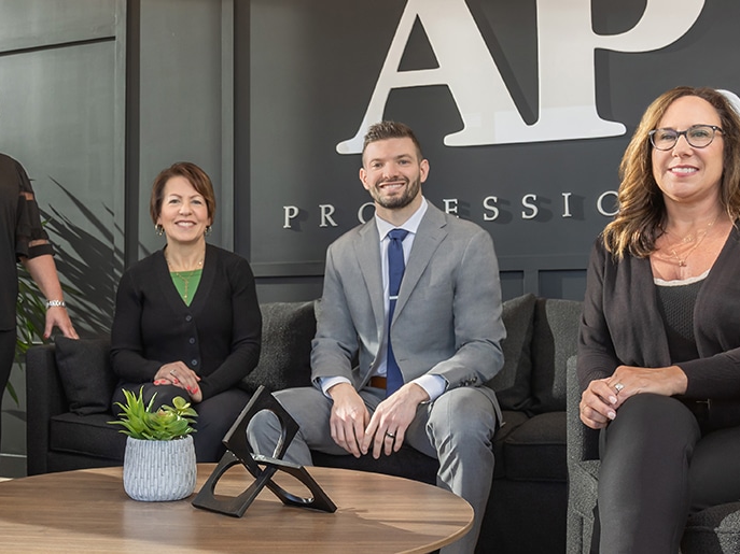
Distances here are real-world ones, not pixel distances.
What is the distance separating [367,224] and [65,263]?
73.2 inches

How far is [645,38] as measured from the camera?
11.5ft

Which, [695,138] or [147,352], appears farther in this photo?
[147,352]

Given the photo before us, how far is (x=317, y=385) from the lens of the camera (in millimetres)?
2824

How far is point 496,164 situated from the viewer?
3681 millimetres

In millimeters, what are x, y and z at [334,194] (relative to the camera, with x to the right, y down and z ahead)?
(-153, -355, 3876)

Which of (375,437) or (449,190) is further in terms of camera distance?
(449,190)

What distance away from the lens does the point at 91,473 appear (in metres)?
2.09

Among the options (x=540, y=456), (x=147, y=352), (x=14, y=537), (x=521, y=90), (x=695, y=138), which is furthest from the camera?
(x=521, y=90)

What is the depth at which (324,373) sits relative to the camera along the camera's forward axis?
2749 millimetres

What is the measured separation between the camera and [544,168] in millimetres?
3619

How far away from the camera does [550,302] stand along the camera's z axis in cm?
324

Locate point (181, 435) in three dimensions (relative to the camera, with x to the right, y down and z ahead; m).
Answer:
(-0.39, 0.32, 1.84)

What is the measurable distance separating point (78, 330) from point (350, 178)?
4.87 feet

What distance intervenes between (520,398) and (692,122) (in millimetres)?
1266

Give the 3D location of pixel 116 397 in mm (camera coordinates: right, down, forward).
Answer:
(-846, 404, 2998)

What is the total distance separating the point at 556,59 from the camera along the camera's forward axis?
11.8ft

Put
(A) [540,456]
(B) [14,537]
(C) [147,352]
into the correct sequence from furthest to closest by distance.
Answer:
(C) [147,352] → (A) [540,456] → (B) [14,537]

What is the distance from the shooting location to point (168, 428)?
1803 millimetres

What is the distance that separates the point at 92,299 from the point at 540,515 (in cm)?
243

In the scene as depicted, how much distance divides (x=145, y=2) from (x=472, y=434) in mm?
2803

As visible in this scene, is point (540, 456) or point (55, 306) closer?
point (540, 456)

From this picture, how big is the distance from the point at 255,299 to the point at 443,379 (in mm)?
835
